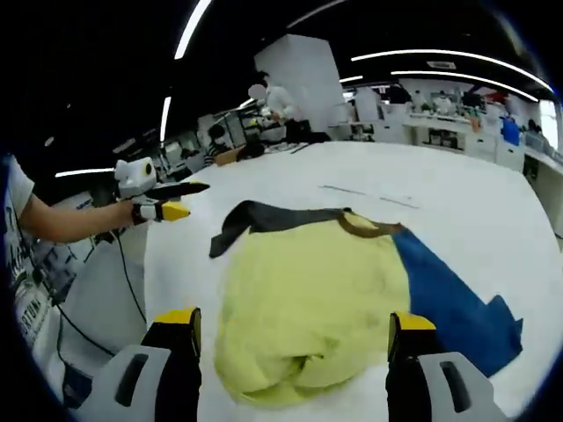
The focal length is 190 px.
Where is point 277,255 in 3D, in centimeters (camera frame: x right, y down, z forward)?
(-2.3, 5.2, 32.8)

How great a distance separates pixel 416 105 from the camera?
3326 mm

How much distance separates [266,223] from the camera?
0.412 meters

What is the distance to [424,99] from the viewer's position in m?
3.293

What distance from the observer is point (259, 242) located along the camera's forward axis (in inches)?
14.76

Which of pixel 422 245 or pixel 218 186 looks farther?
pixel 218 186

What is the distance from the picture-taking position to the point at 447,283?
0.586ft

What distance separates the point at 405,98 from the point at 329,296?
474.8 cm

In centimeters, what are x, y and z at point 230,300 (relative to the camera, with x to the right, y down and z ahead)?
(-9.4, 11.6, 26.5)

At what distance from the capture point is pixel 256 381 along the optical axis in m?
0.148

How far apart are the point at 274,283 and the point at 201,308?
0.131 m

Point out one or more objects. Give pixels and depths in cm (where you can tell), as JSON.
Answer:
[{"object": "bunched yellow hem", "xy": [281, 374], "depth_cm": 15.1}, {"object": "dark sleeve", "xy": [251, 218], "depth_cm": 43.3}, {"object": "blue sleeve", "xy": [449, 303]}]

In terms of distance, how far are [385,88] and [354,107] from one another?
8.628 feet

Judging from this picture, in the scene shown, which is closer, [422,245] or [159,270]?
[422,245]

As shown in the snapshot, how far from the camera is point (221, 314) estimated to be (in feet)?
0.805

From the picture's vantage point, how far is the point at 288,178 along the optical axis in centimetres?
66.5

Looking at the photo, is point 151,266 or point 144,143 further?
point 144,143

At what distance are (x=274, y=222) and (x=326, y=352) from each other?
0.298 m
